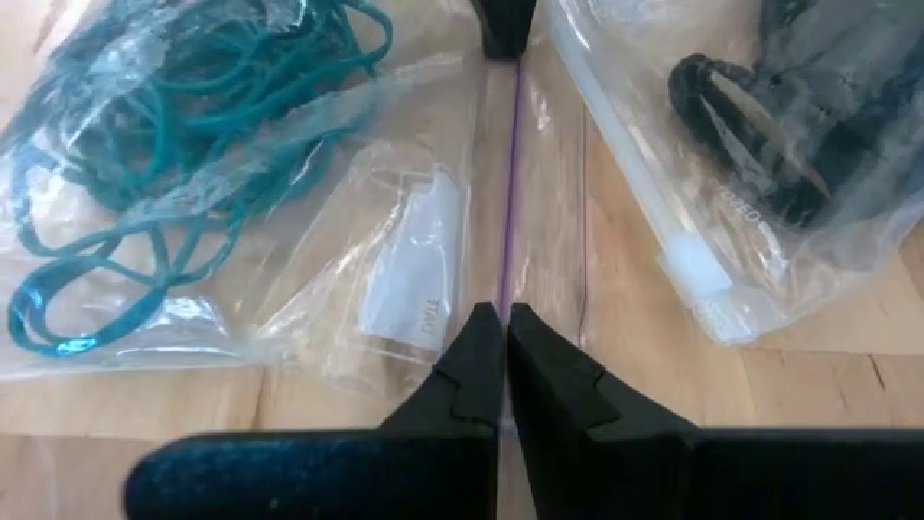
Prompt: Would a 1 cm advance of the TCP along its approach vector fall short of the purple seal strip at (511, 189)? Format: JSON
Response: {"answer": true}

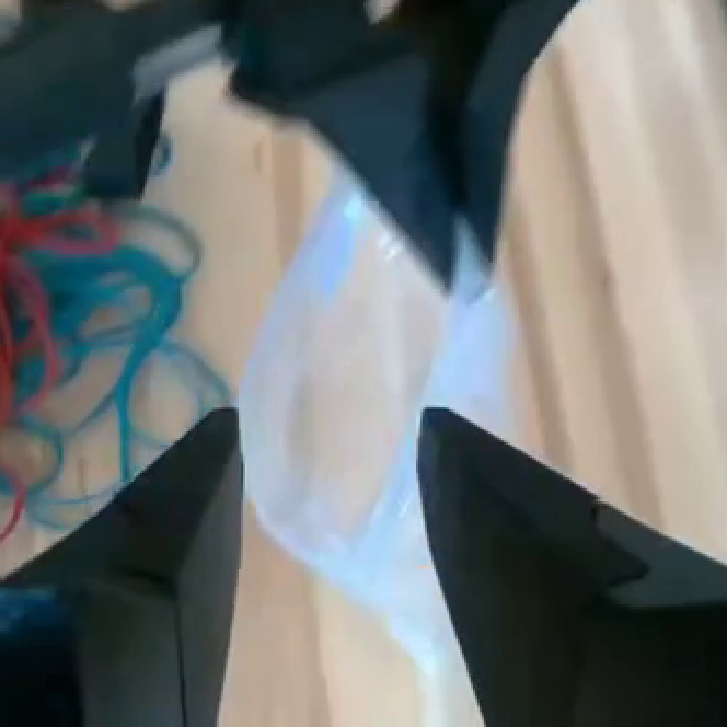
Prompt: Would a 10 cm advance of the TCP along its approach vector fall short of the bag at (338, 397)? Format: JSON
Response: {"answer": true}

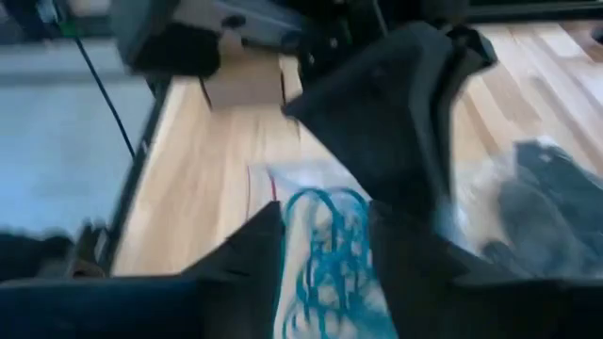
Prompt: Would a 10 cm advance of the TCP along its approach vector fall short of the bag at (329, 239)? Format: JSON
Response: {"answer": true}

